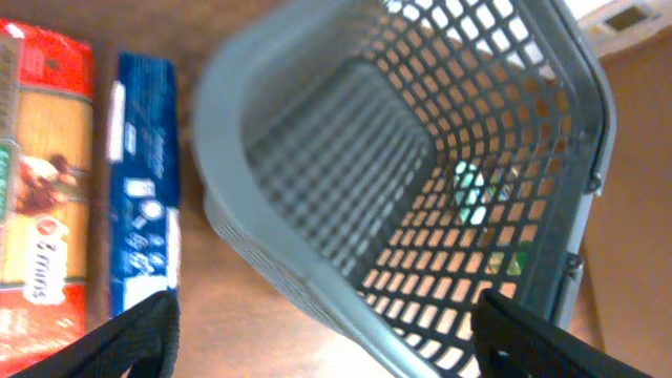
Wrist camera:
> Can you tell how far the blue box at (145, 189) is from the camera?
12.4 inches
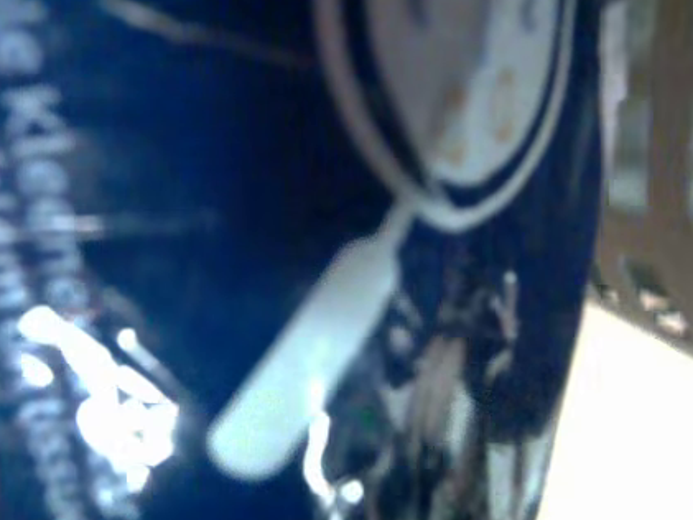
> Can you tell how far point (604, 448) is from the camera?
10.9 inches
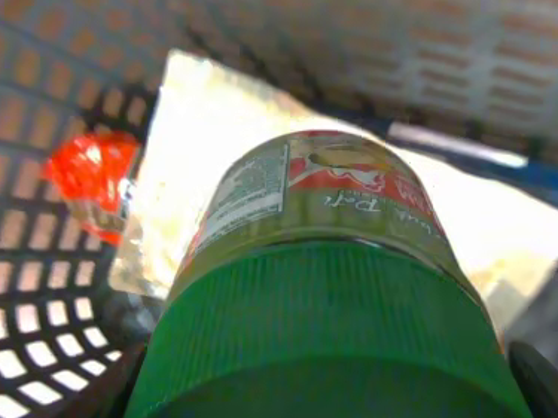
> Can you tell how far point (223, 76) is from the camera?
11.8 inches
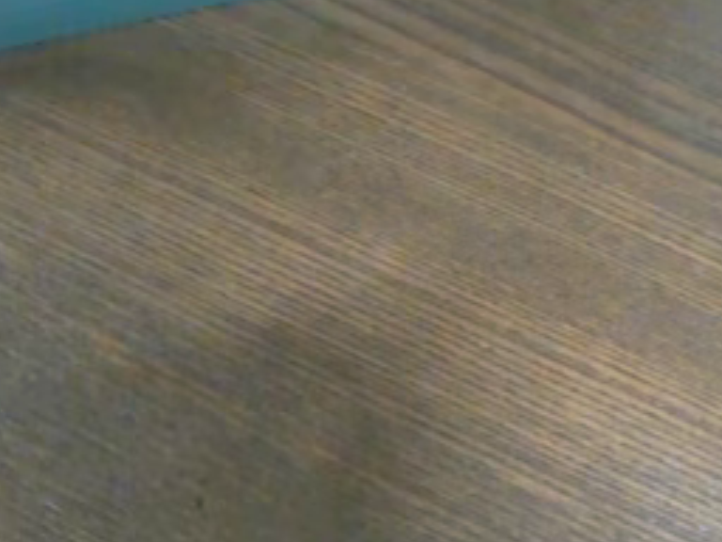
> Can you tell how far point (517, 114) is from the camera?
9.8 inches
